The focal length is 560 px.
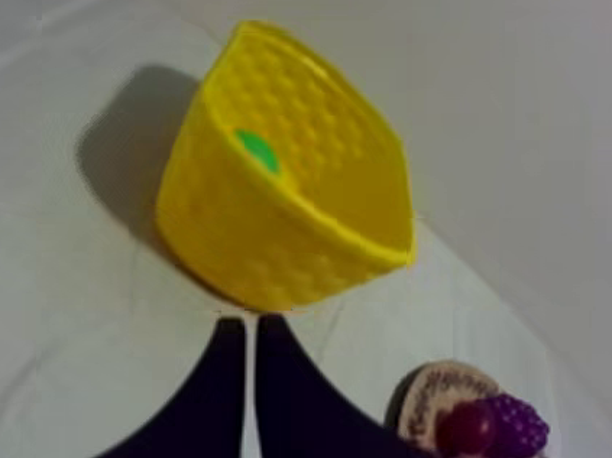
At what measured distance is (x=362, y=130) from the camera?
1.731 feet

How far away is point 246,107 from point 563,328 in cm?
60.3

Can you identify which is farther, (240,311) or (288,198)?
(240,311)

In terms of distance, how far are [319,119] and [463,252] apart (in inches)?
13.12

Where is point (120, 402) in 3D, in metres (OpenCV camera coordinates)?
(-0.102, 0.098, 0.292)

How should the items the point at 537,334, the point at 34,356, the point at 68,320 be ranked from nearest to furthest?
the point at 34,356 → the point at 68,320 → the point at 537,334

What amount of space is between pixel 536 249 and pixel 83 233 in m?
0.609

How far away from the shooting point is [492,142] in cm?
66.8

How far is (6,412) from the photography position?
237 mm

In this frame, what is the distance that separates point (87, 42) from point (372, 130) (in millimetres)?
282

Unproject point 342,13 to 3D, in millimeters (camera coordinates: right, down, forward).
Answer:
(45, -248, 613)

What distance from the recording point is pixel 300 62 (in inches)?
19.67

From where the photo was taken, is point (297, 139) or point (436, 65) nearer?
point (297, 139)

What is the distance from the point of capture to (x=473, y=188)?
2.310 ft

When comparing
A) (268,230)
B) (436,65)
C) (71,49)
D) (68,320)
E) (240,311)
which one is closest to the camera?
(68,320)

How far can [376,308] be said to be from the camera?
54.5 centimetres

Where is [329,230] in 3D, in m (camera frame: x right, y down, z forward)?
(0.014, 0.001, 0.334)

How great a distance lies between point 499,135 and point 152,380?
520 mm

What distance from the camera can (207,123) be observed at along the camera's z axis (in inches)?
12.68

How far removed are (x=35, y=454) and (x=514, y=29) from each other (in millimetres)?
619

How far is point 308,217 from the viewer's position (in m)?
0.328

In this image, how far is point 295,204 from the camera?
1.060 ft

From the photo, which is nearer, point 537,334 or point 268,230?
point 268,230
